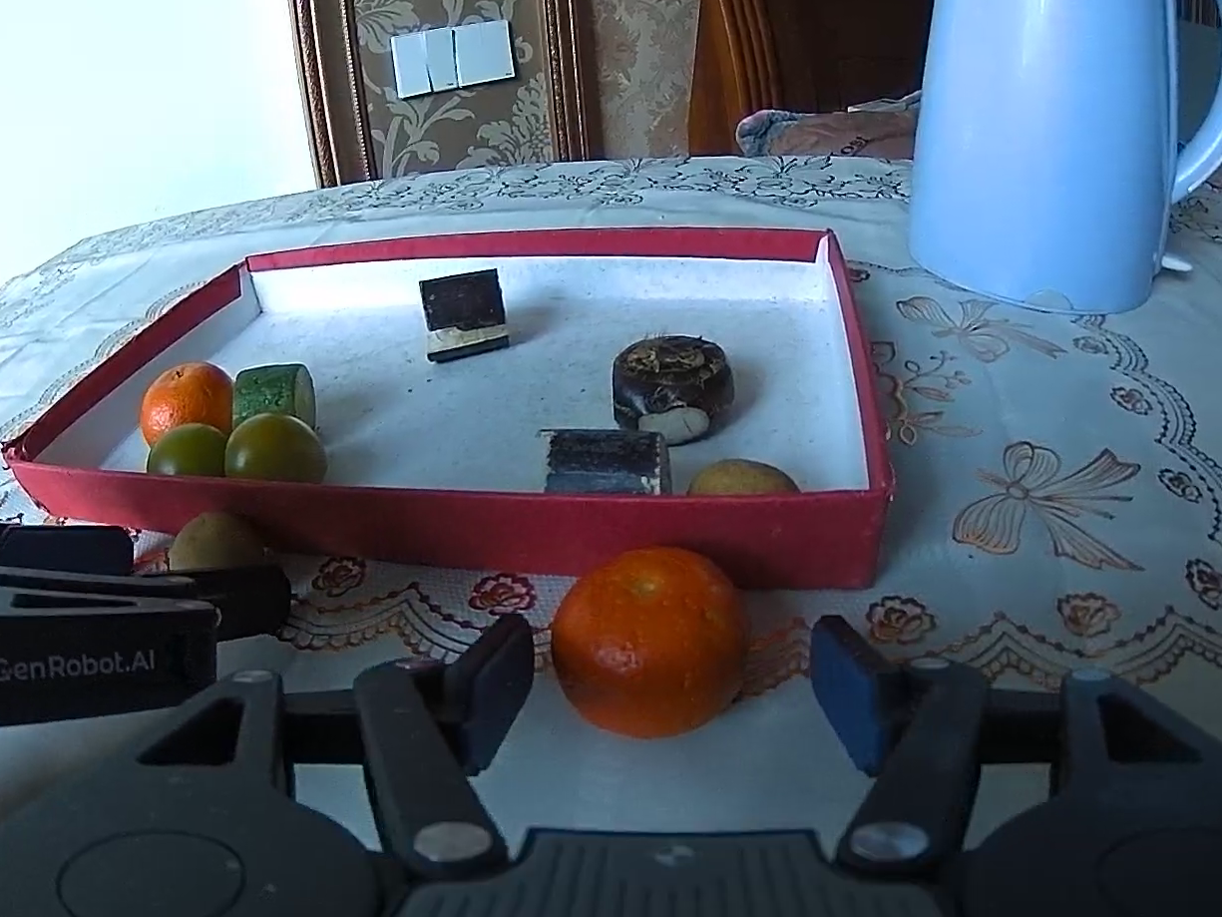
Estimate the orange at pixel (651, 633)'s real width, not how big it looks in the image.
Width-wise, the orange at pixel (651, 633) comes in at 3.7cm.
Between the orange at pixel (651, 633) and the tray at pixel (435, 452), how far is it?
The real-world distance between the tray at pixel (435, 452) and the orange at pixel (651, 633) is approximately 15.0cm.
